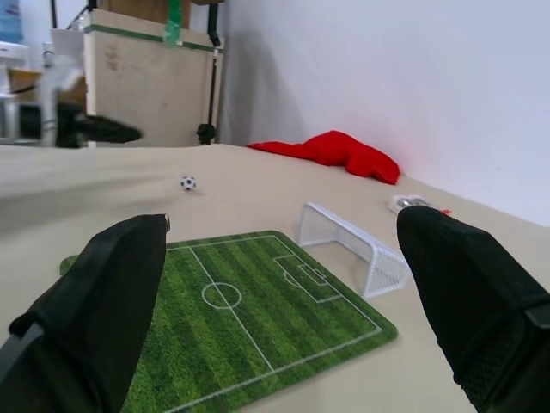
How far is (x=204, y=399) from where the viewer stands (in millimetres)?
194

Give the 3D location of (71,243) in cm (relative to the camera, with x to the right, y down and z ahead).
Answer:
(-19.5, 3.8, 32.9)

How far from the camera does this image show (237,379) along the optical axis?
210 mm

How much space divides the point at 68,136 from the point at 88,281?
1.219 ft

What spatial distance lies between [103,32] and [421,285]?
4.253 ft

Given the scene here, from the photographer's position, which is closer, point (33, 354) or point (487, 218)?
point (33, 354)

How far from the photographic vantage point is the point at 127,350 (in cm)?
7.4

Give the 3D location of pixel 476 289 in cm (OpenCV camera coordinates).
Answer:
(4.1, 1.7, 6.7)

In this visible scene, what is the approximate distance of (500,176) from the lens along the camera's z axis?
0.645 m

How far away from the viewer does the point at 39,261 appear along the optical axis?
0.297m

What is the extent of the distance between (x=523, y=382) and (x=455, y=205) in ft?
2.173

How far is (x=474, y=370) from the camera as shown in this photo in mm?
69

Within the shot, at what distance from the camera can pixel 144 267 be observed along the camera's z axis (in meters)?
0.083

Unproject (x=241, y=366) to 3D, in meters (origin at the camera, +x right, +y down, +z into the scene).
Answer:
(-0.019, 0.106, 0.219)

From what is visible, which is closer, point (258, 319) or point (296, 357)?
point (296, 357)

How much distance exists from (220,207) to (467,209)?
1.535ft

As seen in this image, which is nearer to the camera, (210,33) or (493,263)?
(493,263)

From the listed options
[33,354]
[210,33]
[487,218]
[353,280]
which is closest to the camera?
[33,354]

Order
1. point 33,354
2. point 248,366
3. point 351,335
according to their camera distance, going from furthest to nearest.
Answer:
point 351,335 > point 248,366 > point 33,354

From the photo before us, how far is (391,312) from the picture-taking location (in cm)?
29.8

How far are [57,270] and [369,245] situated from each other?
271 millimetres

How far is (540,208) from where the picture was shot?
59.5 cm

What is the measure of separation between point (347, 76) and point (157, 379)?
0.900m
